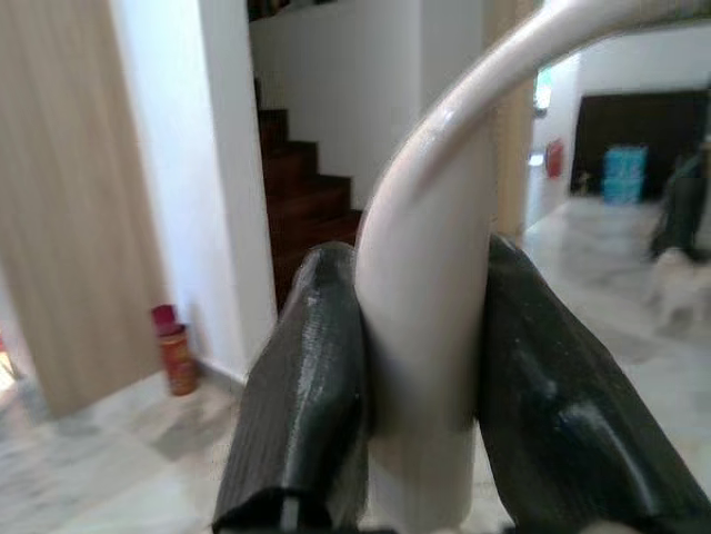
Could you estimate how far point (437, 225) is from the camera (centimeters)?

Approximately 6.1 centimeters.

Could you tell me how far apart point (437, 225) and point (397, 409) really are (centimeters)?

Around 3.2 centimeters, point to point.

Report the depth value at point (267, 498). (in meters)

Roughly 0.080 meters from the viewpoint.

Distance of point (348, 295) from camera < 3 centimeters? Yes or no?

No.

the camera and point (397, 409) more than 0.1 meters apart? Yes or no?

No.

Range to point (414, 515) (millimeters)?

Roughly 81 millimeters.

